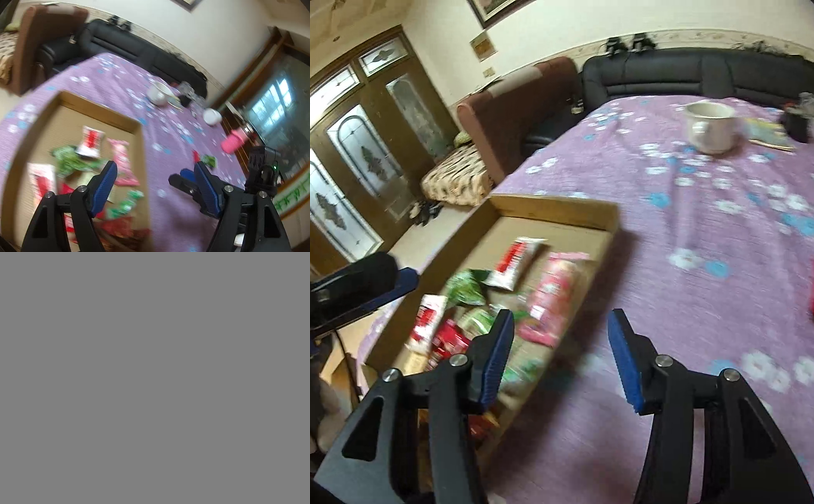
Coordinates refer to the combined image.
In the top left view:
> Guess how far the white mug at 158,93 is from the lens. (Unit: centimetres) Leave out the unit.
43.3
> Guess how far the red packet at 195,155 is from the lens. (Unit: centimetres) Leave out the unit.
39.7
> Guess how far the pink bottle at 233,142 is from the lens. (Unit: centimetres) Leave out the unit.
54.6
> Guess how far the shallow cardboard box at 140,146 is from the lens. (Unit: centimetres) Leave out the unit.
25.6
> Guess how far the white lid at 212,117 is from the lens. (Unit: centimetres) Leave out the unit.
65.4
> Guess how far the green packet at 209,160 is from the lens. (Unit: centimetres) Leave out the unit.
39.6
